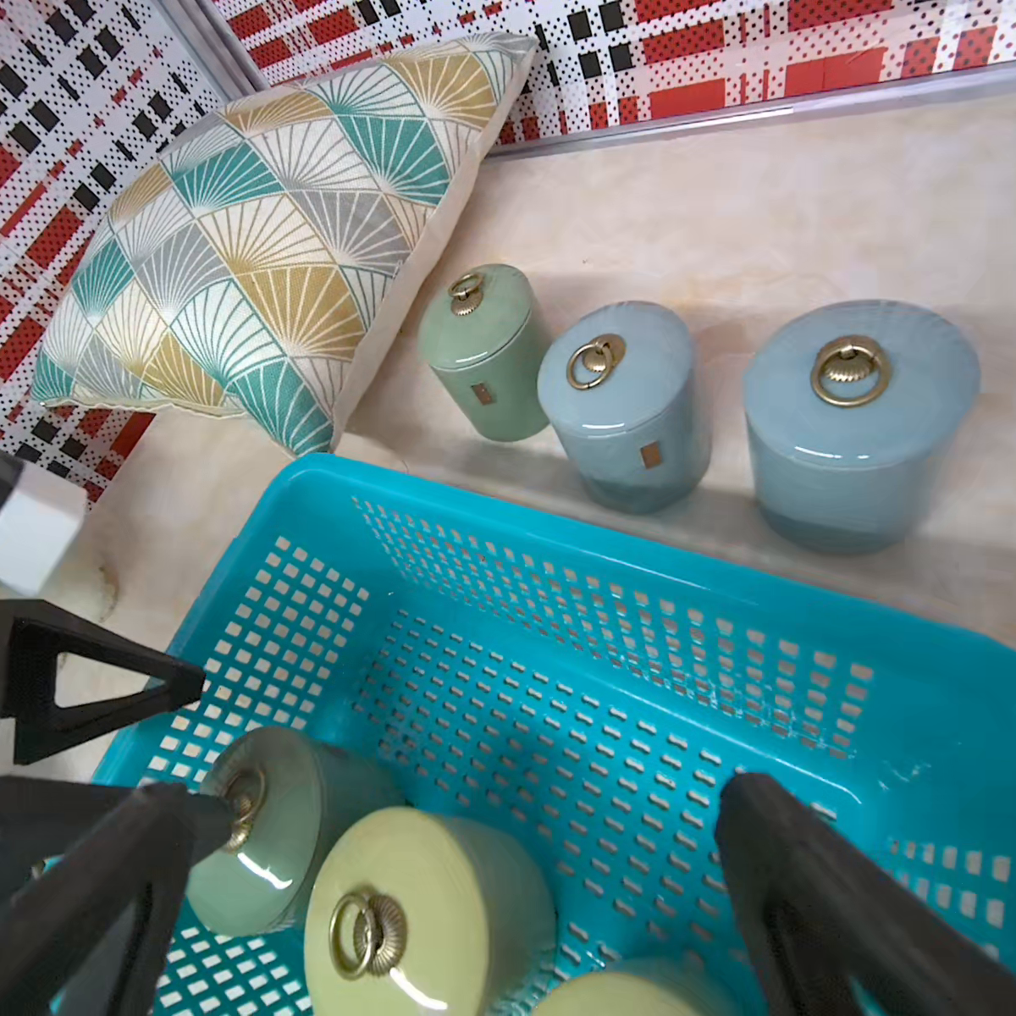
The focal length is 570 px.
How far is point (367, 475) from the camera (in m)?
0.308
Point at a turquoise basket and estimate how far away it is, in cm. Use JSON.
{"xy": [565, 671], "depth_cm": 31.8}
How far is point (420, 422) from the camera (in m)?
0.471
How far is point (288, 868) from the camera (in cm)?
24.5
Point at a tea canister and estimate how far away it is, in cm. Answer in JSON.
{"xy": [864, 378], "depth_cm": 22.5}
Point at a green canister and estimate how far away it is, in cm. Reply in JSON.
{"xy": [485, 336], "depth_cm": 34.9}
